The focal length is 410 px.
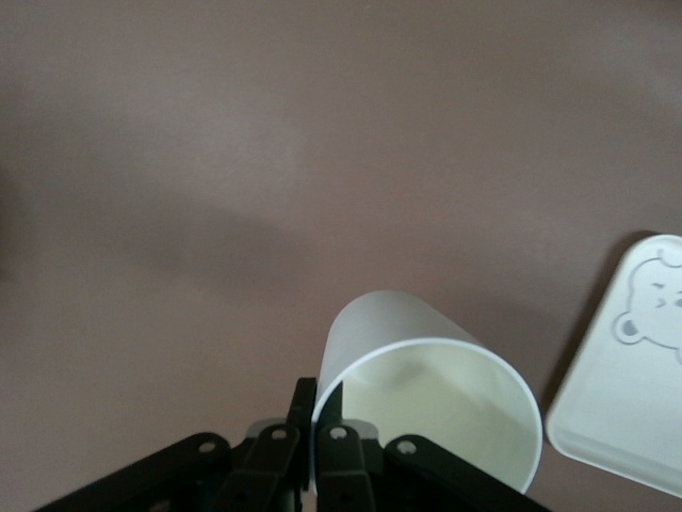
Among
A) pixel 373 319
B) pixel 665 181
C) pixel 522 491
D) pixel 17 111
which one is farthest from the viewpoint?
pixel 17 111

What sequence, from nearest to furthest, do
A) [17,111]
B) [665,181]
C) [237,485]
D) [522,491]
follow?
[237,485], [522,491], [665,181], [17,111]

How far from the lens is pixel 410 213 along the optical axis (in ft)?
1.225

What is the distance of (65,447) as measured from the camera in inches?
16.98

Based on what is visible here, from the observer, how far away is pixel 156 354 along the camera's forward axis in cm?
40.9

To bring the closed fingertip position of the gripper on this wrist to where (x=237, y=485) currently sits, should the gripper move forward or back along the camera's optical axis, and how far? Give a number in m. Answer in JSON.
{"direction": "back", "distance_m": 0.073}

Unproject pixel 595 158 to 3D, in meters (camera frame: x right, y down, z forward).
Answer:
(0.218, -0.089, 0.356)

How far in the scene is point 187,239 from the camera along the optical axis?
0.390 meters

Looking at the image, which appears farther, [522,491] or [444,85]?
[444,85]

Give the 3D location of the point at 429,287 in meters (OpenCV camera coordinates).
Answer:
(0.079, 0.025, 0.382)

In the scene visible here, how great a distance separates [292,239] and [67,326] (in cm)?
24.7

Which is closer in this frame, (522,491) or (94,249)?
(522,491)

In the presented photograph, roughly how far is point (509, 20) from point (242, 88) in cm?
23.6

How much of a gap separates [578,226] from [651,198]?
65 millimetres

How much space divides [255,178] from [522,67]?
9.91 inches

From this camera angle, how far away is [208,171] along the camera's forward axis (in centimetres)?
37.9

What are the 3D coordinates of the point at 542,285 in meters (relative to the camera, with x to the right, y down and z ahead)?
(0.181, 0.022, 0.375)

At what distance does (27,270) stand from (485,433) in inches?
17.51

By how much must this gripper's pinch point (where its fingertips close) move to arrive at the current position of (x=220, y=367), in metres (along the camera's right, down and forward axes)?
(-0.112, 0.043, 0.242)

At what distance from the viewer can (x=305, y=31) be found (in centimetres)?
35.6

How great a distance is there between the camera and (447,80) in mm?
355

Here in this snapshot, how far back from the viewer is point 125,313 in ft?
1.328

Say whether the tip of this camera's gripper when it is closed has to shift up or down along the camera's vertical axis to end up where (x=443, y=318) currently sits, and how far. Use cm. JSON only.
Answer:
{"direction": "up", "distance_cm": 3.8}

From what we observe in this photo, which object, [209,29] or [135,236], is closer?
[209,29]

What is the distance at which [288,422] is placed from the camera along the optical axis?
128mm

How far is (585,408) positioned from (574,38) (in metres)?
0.326

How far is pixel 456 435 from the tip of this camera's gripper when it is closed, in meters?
0.065
